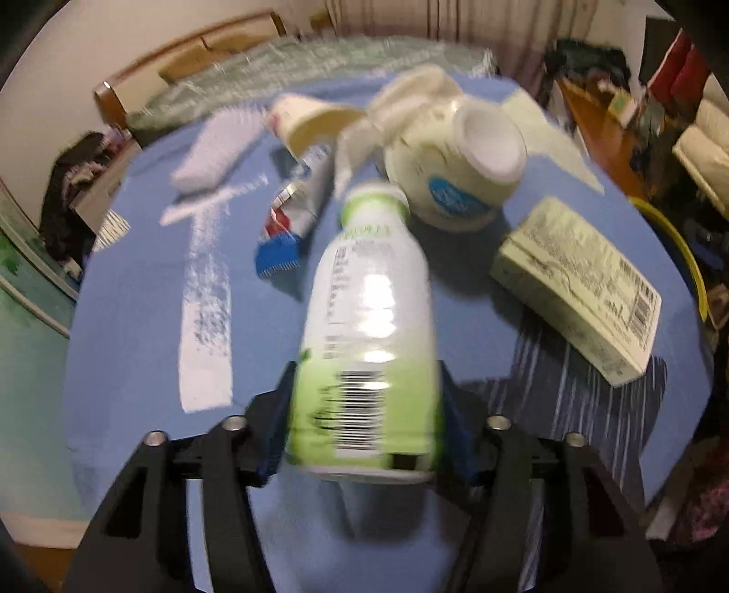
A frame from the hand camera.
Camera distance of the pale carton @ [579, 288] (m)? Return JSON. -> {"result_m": 0.12}
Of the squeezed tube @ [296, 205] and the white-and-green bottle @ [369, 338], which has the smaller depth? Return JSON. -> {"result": "white-and-green bottle"}
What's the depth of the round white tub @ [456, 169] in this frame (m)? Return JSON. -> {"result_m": 0.13}
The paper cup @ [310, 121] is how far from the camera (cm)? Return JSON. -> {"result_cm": 19}
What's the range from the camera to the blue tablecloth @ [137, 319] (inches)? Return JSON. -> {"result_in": 6}
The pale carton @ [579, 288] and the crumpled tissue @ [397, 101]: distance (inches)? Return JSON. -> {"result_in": 6}
